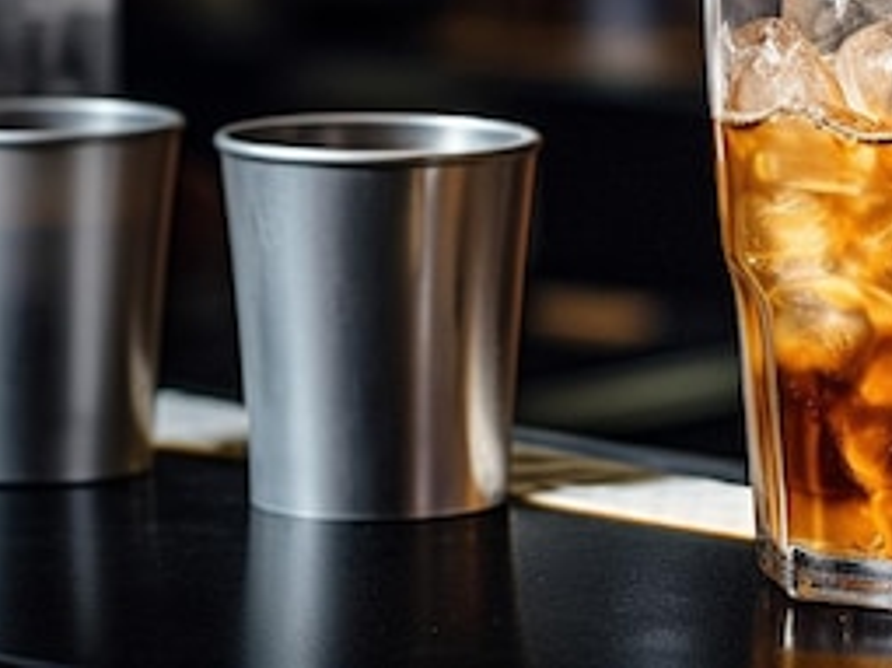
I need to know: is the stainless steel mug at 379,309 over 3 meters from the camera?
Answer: No.
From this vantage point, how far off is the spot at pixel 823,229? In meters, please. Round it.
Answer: 1.14 meters.
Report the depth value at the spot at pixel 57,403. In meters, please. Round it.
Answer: 1.26 meters.
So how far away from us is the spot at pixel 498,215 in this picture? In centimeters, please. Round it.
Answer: 123 centimeters.
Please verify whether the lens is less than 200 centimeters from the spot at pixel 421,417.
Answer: Yes.
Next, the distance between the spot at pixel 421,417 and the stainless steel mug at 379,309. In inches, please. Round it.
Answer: 1 inch.
